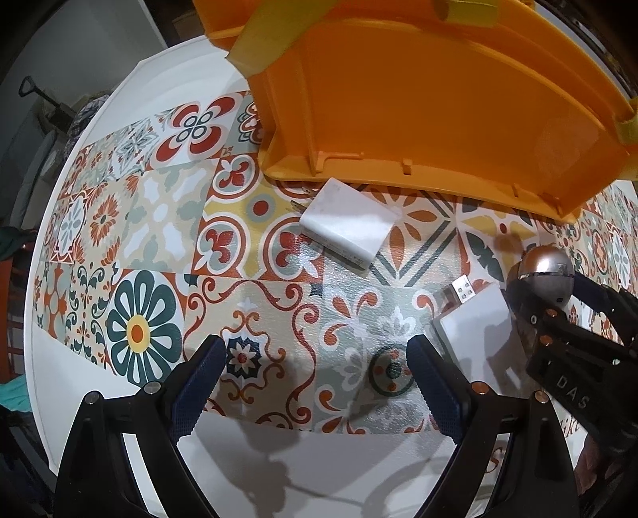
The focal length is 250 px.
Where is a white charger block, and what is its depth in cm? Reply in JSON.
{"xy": [344, 220], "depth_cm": 13.1}
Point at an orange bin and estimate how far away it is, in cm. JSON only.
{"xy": [475, 99], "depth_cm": 7.4}
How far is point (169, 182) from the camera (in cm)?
17.7
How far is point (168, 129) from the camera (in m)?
0.20
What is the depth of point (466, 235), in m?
0.15
